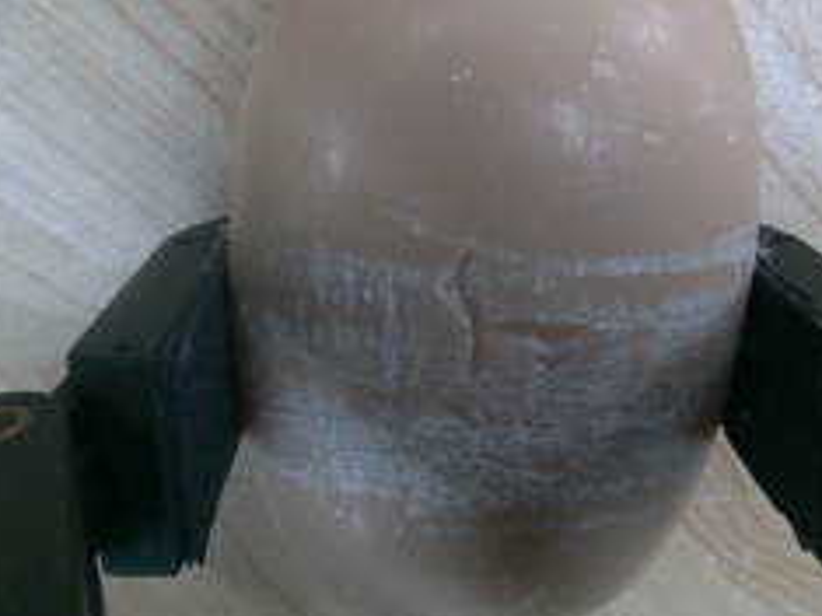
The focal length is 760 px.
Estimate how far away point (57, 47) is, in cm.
9.1
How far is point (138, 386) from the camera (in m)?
0.066
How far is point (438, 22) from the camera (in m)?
0.066
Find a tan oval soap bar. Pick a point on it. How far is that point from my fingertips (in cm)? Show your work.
Where the fingertips would meet: at (492, 292), depth ≈ 11.2 cm
Tan oval soap bar: at (491, 236), depth ≈ 6.9 cm
Ahead = object depth − fingertip depth = 6.9 − 11.2 = -4.3 cm
Right of the fingertips ≈ -0.3 cm
Down from the fingertips ≈ -0.8 cm
Straight-line distance = √(ahead² + right² + down²) = √((-4.3)² + (-0.3)² + (-0.8)²) = 4.4 cm
